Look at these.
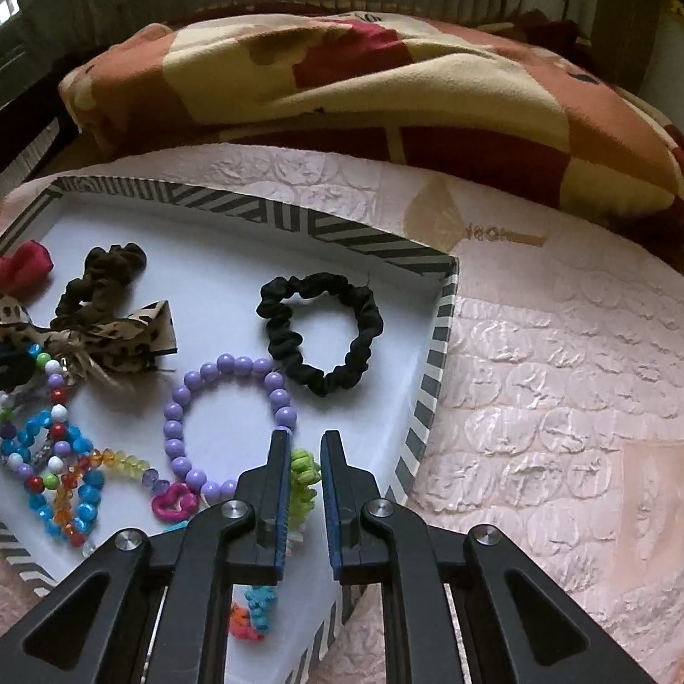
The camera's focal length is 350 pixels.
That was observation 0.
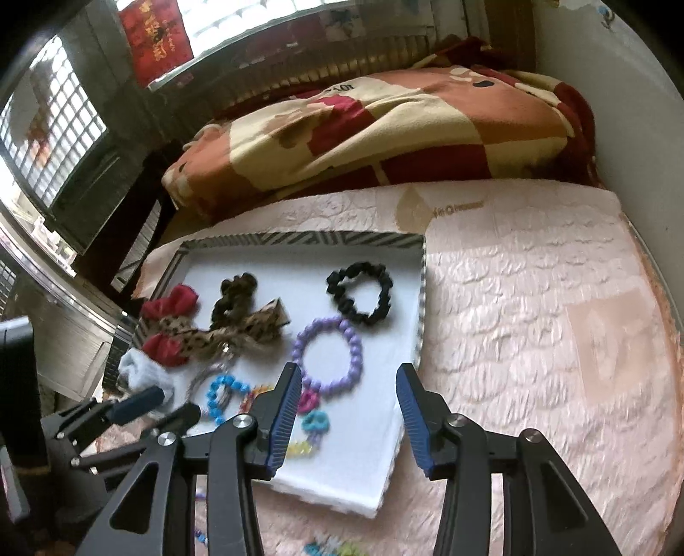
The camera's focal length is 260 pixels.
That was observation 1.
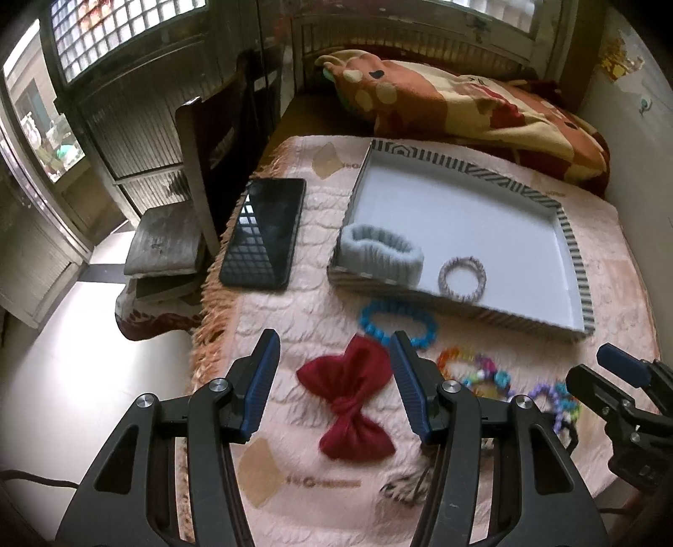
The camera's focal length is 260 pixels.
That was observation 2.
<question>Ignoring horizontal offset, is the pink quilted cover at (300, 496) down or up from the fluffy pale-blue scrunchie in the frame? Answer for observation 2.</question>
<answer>down</answer>
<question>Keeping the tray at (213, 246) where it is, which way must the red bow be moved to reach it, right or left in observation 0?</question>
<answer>right</answer>
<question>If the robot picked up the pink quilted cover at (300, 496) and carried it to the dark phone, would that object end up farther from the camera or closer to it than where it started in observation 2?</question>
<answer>farther</answer>
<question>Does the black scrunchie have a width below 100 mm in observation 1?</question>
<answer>Yes.</answer>
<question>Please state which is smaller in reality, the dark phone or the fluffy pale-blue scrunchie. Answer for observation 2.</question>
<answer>fluffy pale-blue scrunchie</answer>
